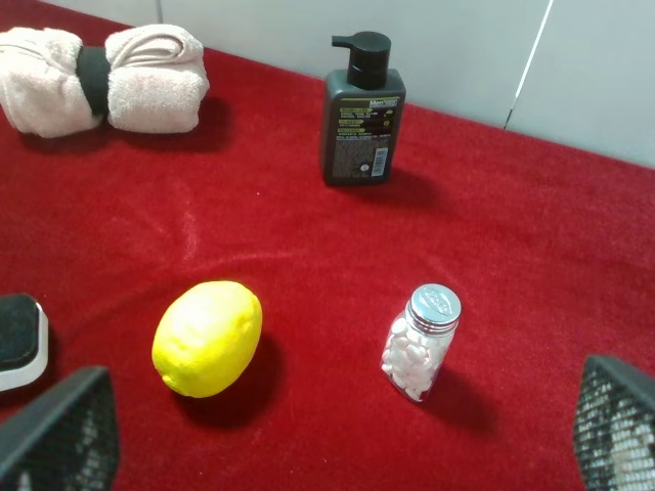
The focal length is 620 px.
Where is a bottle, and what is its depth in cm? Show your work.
Location: (364, 94)
Edges: (357, 184), (370, 32)
Size in pixels = √((370 - 357)² + (184 - 32)²) = 153 px
Physical size ≈ 13.5 cm
Distance from the camera = focal length × physical size / size in pixels = 620 × 13.5 / 153 = 54.7 cm
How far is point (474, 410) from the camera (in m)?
0.425
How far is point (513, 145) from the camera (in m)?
0.638
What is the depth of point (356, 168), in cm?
55.9
